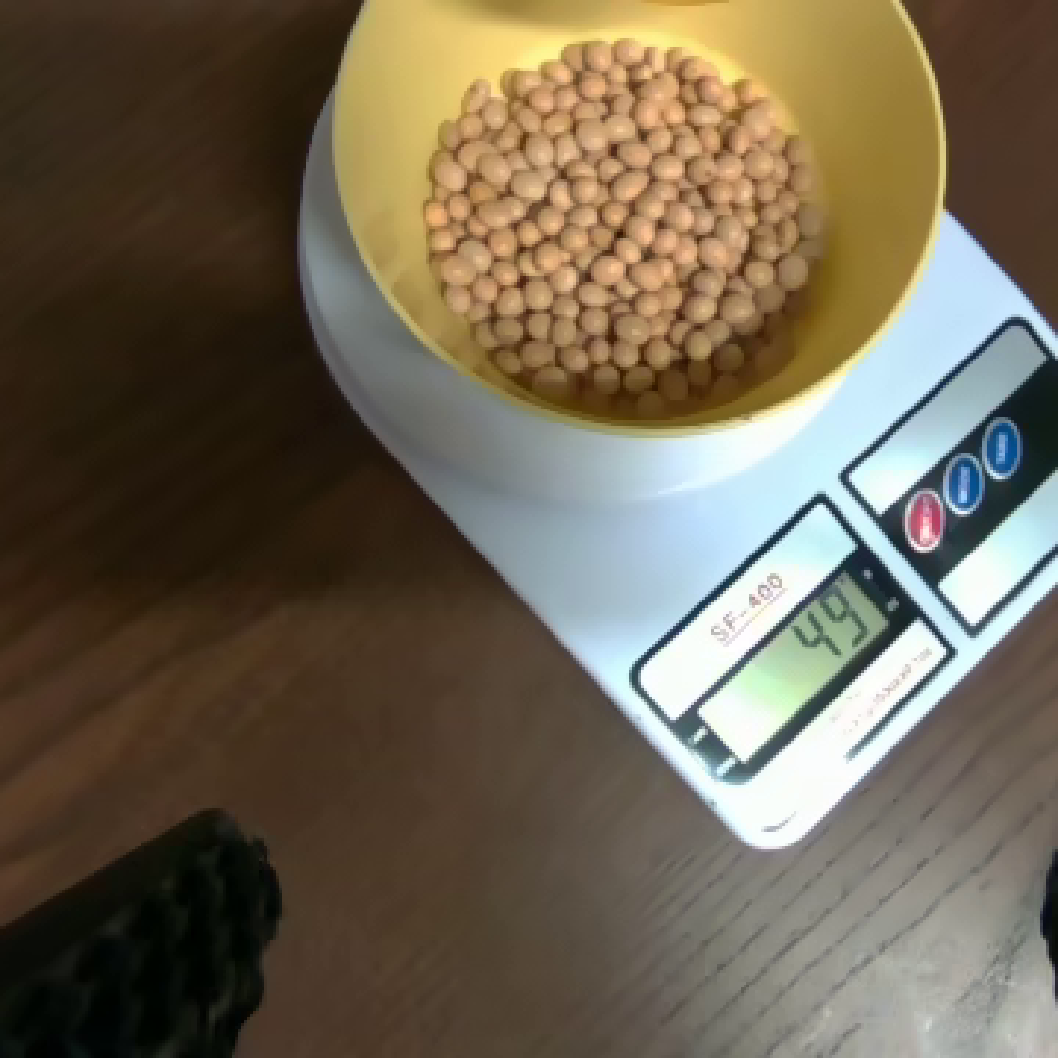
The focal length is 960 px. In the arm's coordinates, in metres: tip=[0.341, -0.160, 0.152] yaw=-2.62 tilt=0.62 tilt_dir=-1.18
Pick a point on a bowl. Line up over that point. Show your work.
Bowl: pixel (877, 177)
Going straight down, the gripper lands at: (604, 755)
Error right in the picture ≈ 0.054 m
Error up in the picture ≈ 0.127 m
Picture right, in the arm's axes = (cos(yaw), sin(yaw)) = (cos(-2.62), sin(-2.62)) = (-0.867, -0.498)
Picture up, in the arm's axes = (-sin(yaw), cos(yaw)) = (0.498, -0.867)
Move = error right × picture right + error up × picture up = 0.054 × (-0.867, -0.498) + 0.127 × (0.498, -0.867) = (0.016, -0.137) m
Goal = tip + move = (0.341, -0.160) + (0.016, -0.137) = (0.357, -0.297) m
Distance to move = √(0.016² + (-0.137)²) = 0.138 m
Lined up to begin with (within 0.02 m)? 0.138 ≥ 0.02, so no
